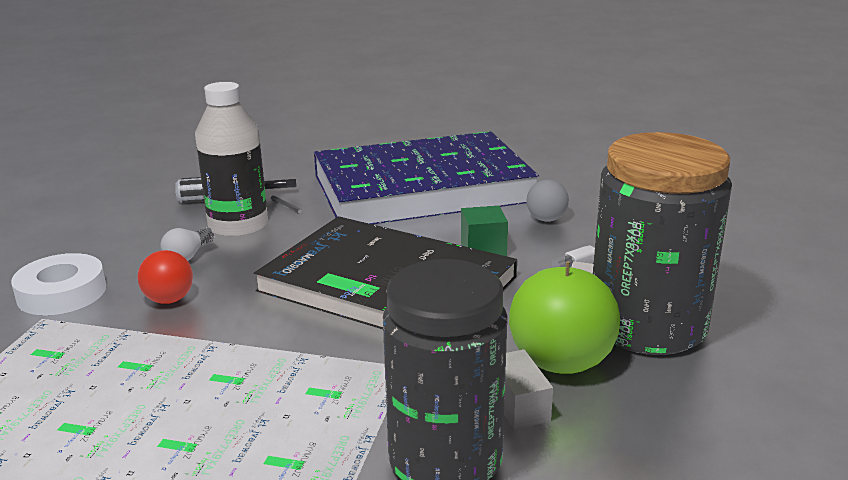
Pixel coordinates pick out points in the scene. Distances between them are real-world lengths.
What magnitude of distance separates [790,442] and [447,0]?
4.529 feet

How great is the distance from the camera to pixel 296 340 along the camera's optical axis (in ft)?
2.126

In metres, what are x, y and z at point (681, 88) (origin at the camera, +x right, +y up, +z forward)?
(0.358, 0.211, 1.202)

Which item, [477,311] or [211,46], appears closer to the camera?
[477,311]

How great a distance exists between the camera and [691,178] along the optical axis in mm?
560

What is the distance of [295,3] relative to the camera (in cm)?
175.5

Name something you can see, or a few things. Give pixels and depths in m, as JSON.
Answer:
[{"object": "bottle", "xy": [230, 164], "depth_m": 0.776}, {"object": "ball", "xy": [547, 200], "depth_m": 0.801}]

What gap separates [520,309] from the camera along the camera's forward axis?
0.586 m

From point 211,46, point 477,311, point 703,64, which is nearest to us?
point 477,311

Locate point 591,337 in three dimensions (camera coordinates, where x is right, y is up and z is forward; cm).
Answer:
(11.0, -6.4, 56.9)

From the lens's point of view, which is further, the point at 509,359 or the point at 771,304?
the point at 771,304

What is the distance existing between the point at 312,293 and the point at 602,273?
0.226m

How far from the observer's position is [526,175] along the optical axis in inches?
33.67

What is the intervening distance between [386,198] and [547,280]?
0.889ft

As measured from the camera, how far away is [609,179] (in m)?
0.596

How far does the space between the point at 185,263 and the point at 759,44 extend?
1087 mm

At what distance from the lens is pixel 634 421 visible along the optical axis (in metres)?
0.558

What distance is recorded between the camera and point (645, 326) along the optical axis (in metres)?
0.609
